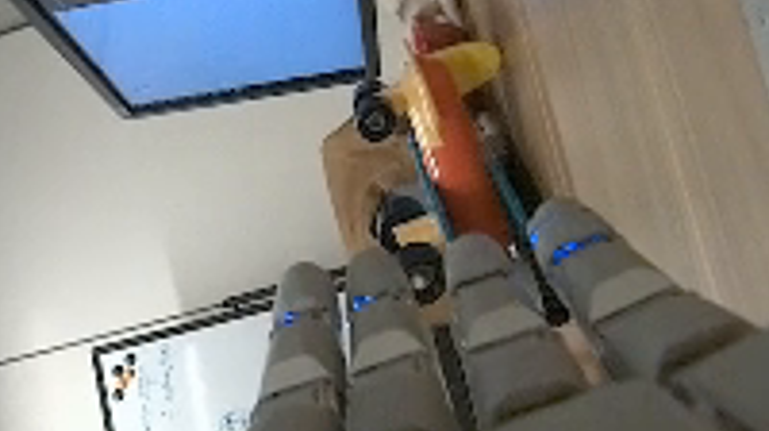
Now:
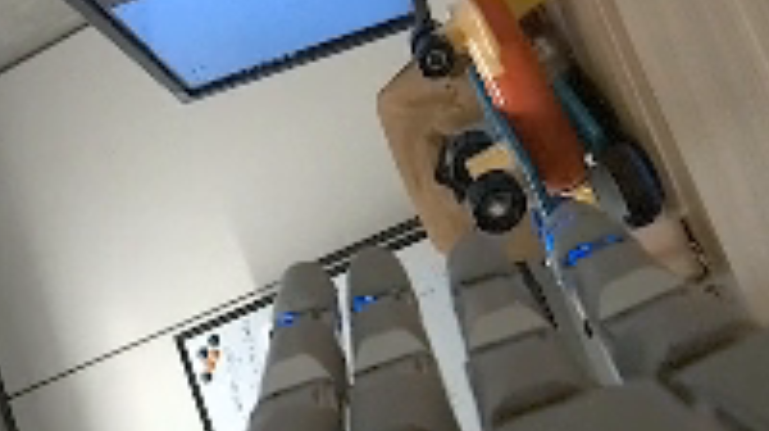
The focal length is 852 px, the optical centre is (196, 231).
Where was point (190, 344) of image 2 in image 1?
[106, 359]
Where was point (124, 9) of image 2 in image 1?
[70, 16]
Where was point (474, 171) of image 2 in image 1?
[401, 239]
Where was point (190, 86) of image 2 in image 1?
[132, 104]
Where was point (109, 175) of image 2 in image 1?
[48, 174]
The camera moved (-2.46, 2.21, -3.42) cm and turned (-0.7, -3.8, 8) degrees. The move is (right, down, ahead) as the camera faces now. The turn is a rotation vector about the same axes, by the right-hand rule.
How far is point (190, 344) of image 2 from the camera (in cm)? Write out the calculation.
Match in image 1: (106, 359)
Lens distortion: small, but non-square pixels can throw off triangulation
Depth ≈ 219.8 cm
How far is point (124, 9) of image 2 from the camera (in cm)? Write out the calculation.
Match in image 1: (70, 16)
Lens distortion: small, but non-square pixels can throw off triangulation
Depth ≈ 96.2 cm
